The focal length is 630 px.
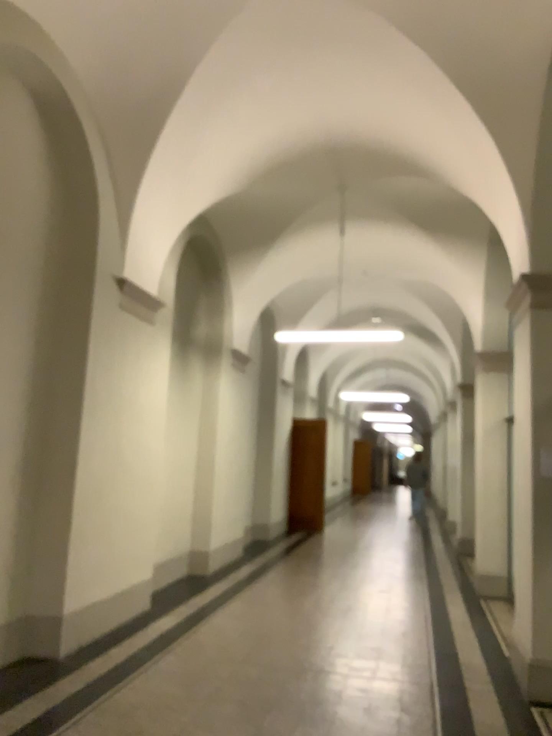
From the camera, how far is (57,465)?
4.83 metres

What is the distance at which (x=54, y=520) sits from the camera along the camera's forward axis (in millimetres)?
4773

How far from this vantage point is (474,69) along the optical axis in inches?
177

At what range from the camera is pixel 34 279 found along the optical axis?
4801 mm

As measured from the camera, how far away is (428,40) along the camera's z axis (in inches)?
179

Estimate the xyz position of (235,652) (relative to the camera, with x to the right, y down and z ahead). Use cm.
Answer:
(-32, 224, 491)

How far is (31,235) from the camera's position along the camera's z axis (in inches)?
187

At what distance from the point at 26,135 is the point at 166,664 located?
158 inches

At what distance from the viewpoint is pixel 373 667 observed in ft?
15.5

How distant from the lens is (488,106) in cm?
466

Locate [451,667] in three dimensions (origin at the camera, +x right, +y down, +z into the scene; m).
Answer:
(1.30, 2.25, 4.69)

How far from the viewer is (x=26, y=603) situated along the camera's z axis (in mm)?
4590

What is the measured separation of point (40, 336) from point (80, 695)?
259 cm

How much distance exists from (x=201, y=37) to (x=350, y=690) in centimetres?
495

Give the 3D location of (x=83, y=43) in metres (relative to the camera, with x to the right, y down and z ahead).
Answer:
(-1.39, -2.31, 4.50)
